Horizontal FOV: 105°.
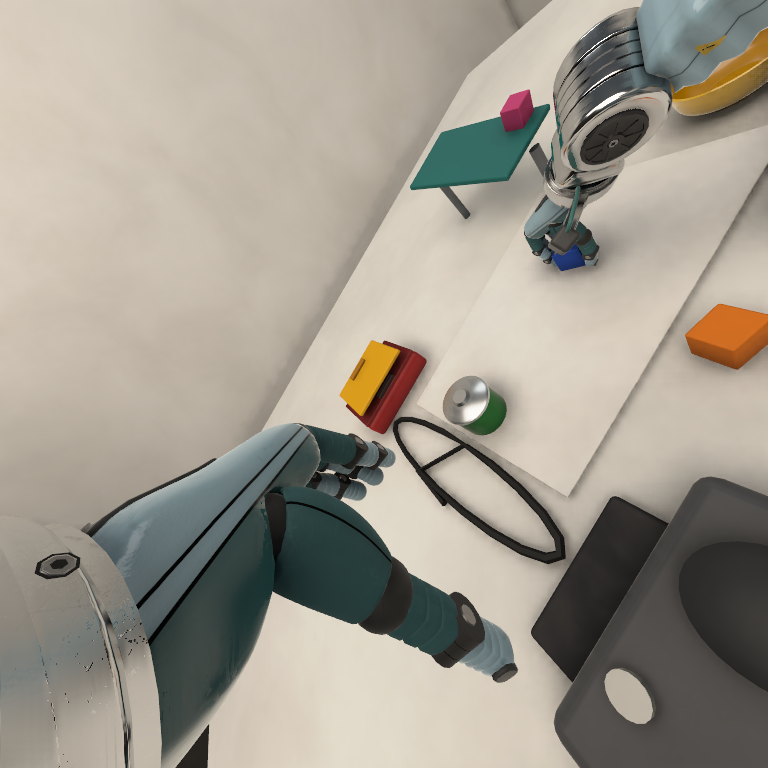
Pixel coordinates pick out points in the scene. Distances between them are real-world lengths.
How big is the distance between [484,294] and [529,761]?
54.9 cm

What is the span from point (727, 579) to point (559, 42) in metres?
1.12

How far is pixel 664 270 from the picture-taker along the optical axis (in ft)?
1.04

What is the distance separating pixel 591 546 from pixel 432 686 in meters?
0.23

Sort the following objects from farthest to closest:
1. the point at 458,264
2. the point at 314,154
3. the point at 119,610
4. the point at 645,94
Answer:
1. the point at 314,154
2. the point at 458,264
3. the point at 645,94
4. the point at 119,610

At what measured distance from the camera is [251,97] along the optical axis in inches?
38.15

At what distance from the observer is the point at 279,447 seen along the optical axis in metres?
0.09

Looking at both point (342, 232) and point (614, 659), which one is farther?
point (342, 232)

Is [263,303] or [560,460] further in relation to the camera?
[263,303]

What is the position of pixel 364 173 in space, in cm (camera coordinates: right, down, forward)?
(-7.9, -85.6, 119.2)

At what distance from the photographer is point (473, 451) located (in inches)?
15.50

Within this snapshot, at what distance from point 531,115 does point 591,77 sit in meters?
0.34

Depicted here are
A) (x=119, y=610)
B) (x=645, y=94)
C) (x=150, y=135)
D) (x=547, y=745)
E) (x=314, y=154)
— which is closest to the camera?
(x=119, y=610)

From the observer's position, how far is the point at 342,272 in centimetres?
126.3

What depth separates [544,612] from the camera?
26.6cm

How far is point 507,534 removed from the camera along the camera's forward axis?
32.8 centimetres

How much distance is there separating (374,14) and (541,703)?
1.81m

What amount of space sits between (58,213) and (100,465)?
0.82 metres

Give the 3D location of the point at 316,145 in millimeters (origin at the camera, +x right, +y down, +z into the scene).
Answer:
(-251, -887, 1090)

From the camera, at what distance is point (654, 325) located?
303 mm

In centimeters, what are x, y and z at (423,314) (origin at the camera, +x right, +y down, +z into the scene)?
(8.8, -15.4, 65.0)

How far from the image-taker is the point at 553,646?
0.824ft

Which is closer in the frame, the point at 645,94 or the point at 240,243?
the point at 645,94
